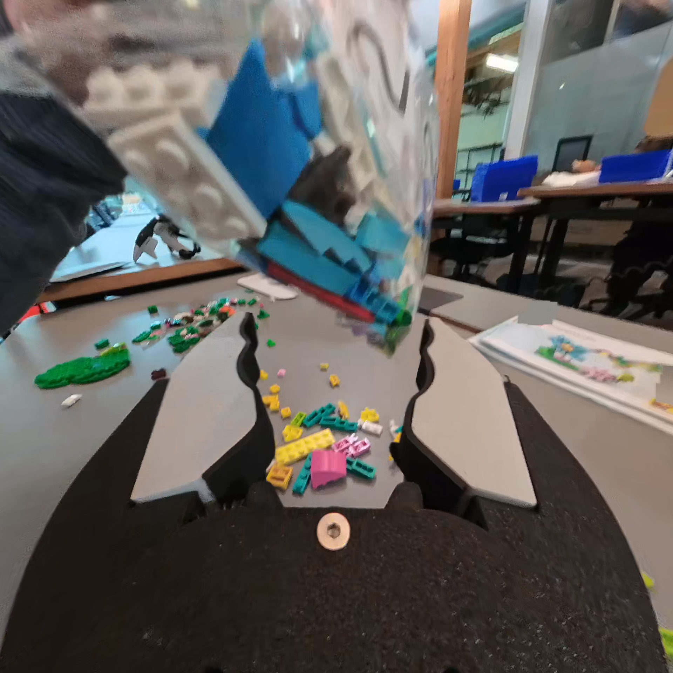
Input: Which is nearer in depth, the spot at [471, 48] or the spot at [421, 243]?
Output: the spot at [421, 243]
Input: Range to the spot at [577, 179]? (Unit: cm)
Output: 137cm
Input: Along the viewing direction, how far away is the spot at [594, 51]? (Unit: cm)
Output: 254cm
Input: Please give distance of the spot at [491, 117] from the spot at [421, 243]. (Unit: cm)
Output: 513cm
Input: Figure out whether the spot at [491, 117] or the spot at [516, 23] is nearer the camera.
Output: the spot at [516, 23]
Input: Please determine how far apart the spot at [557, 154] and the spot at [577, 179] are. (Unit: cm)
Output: 83cm
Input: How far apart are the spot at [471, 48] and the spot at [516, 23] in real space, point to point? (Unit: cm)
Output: 56cm
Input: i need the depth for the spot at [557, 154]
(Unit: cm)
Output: 194cm
